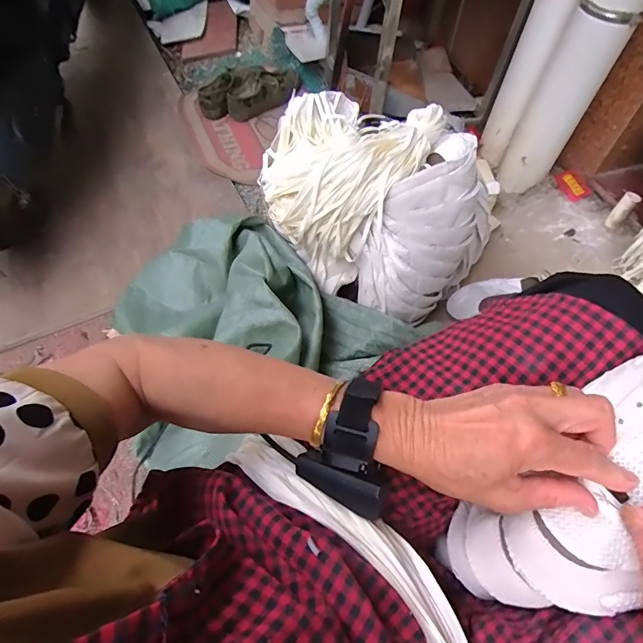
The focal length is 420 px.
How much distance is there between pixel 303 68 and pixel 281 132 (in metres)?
0.753

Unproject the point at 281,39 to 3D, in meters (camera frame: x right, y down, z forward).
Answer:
(-0.129, -0.915, 1.350)

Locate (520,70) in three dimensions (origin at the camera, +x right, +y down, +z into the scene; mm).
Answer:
(450, -567, 923)

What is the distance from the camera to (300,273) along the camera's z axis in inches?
30.27

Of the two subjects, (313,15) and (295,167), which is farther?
(313,15)

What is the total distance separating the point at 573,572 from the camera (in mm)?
267

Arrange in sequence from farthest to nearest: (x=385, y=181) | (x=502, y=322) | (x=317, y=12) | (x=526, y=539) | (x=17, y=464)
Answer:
(x=317, y=12) > (x=385, y=181) > (x=502, y=322) > (x=526, y=539) > (x=17, y=464)

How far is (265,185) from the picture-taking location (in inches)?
29.28

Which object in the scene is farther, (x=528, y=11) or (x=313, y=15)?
(x=313, y=15)

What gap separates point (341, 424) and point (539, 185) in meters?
0.952

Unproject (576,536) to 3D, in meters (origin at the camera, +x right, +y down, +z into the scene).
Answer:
(0.165, 0.139, 0.270)

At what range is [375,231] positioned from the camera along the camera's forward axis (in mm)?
731

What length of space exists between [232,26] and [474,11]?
36.19 inches

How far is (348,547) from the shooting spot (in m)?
0.296

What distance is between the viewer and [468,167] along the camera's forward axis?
67.6 cm

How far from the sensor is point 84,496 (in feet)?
0.796

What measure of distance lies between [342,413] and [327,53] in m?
1.308

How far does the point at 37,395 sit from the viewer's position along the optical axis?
9.30 inches

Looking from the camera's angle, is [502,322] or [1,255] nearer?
[502,322]

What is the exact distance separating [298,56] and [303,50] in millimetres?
58

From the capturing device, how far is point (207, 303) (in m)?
0.862

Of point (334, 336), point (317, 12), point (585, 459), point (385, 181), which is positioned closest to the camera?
point (585, 459)

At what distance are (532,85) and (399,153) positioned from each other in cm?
42.9
